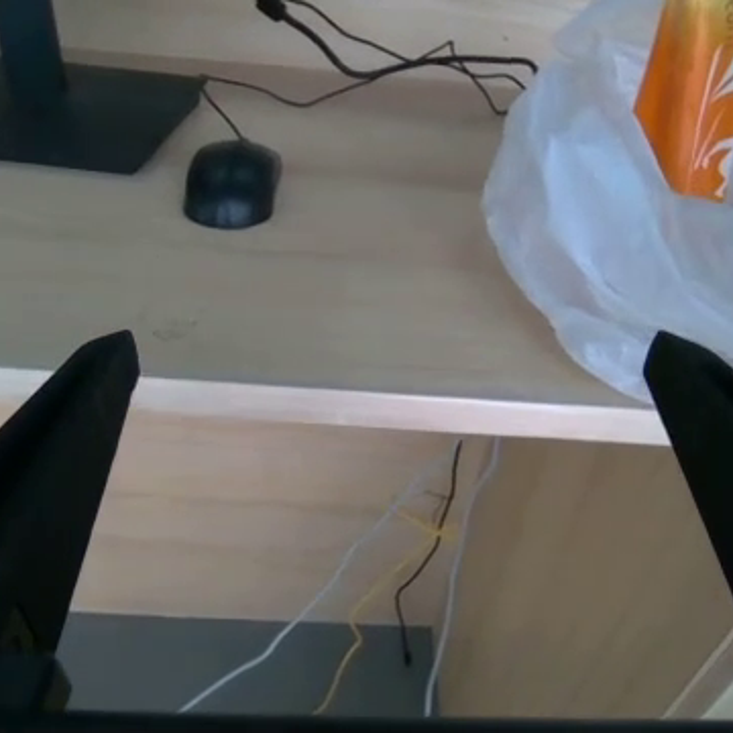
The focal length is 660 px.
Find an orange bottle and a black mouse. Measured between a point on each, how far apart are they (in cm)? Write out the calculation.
Orange bottle: pixel (725, 39), depth: about 31.0 cm
Black mouse: pixel (233, 180), depth: about 36.3 cm
Difference in the image plane: about 24.8 cm
Depth difference = 36.3 - 31.0 = 5.3 cm
Total distance = sqrt(difference in the image plane^2 + depth difference^2) = sqrt(24.8^2 + 5.3^2) = 25.4 cm
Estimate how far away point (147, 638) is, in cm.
108.8
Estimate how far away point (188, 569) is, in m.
1.055
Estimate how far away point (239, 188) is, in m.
0.362
